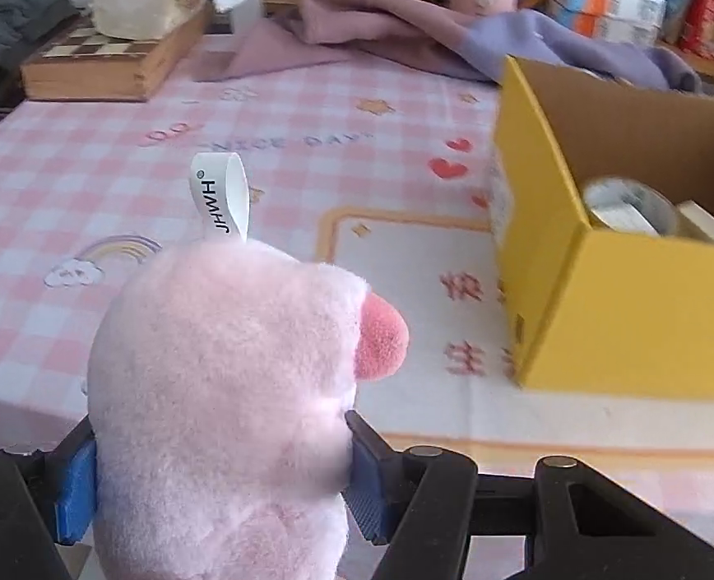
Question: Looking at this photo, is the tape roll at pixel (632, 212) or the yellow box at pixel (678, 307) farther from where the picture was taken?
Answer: The tape roll

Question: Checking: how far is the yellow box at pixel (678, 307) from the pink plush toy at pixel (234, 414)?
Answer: About 27.3 centimetres

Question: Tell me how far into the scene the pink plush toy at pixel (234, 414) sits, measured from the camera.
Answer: About 10.7 centimetres

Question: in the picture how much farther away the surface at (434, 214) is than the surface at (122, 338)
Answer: About 35.8 centimetres

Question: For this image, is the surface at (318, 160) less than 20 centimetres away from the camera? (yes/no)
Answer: No

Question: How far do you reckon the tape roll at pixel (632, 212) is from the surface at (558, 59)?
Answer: About 27.2 centimetres

